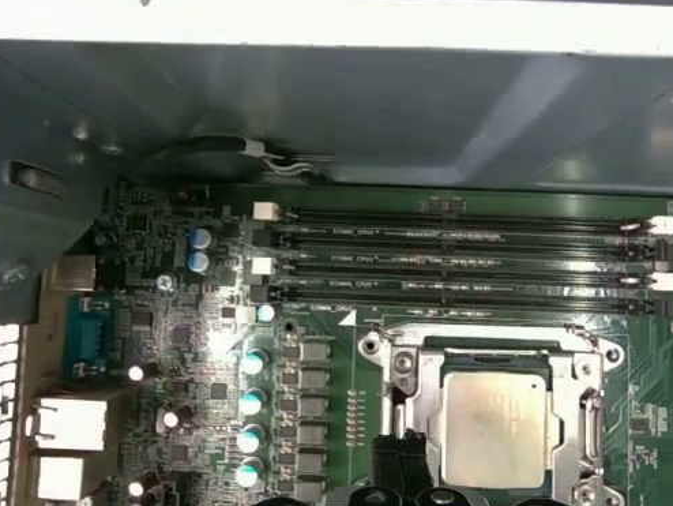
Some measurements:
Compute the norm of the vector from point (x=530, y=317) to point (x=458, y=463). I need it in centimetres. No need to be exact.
~6 centimeters
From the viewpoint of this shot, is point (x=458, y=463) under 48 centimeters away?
Yes
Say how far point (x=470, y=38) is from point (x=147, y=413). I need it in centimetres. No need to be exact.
~20 centimeters
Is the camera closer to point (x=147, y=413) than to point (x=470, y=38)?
No
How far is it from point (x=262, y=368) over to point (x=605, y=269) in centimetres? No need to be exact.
~14 centimeters
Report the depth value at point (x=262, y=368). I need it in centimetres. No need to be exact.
~21 centimeters
